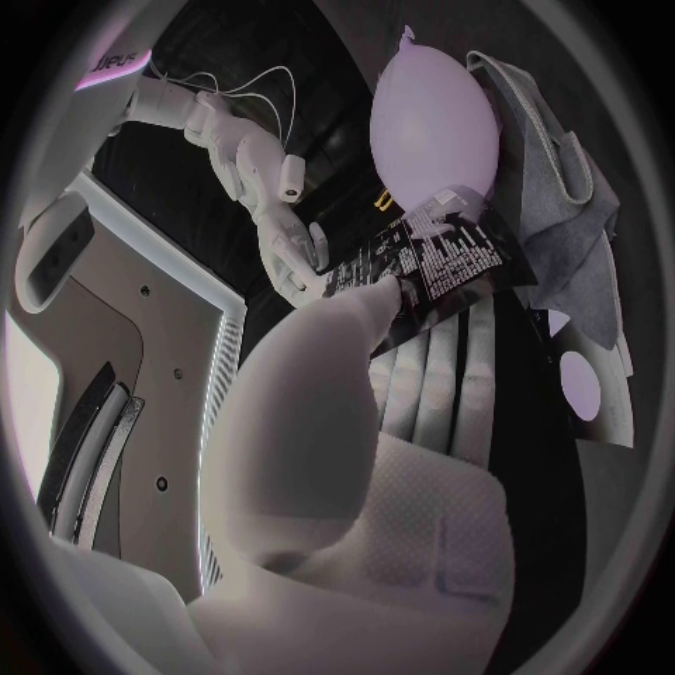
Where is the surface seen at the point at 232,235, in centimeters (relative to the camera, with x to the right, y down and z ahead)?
(-81.9, -63.0, 125.8)

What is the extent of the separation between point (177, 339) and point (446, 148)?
1.59 meters

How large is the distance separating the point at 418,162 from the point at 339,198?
4.024ft

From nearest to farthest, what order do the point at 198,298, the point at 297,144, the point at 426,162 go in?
the point at 426,162 < the point at 297,144 < the point at 198,298

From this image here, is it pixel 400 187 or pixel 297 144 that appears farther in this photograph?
pixel 297 144

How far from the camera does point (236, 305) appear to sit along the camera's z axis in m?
1.57

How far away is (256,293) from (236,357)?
1.638 feet

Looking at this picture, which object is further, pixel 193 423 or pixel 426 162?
pixel 193 423

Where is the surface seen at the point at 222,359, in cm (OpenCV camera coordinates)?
(-91.8, 13.7, 134.0)

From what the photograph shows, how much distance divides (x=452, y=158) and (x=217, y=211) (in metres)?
1.50

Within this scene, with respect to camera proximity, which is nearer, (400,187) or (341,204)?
(400,187)

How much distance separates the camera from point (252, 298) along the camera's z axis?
1654 millimetres

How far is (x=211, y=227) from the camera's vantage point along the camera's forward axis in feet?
3.82

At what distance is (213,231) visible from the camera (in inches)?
46.94

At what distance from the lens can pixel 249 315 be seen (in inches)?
62.42

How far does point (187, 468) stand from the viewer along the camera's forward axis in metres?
0.91

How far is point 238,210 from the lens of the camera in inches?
44.43

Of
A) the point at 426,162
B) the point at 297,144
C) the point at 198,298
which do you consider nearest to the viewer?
the point at 426,162

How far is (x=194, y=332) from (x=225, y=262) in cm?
54.0

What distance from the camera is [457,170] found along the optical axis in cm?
14.4

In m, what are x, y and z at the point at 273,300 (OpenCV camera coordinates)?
(-0.502, -0.230, 1.396)

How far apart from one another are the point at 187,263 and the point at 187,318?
0.39 m

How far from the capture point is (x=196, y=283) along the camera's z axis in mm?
1281
